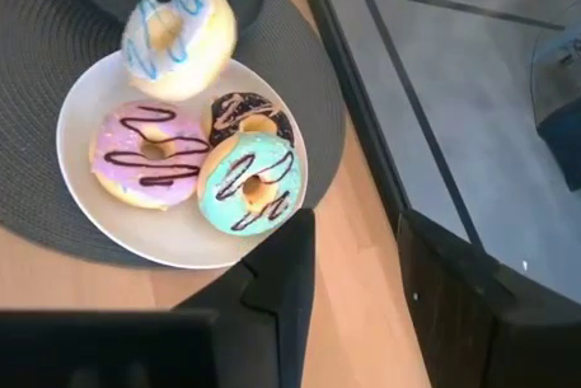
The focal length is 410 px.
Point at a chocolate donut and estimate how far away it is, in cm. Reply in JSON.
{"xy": [240, 112], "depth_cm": 35.4}
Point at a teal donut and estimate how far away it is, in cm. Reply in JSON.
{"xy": [258, 172], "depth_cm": 31.0}
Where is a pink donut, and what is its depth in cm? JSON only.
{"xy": [150, 148], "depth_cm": 30.0}
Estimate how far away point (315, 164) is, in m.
0.41
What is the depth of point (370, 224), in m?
0.42
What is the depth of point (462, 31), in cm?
271.1
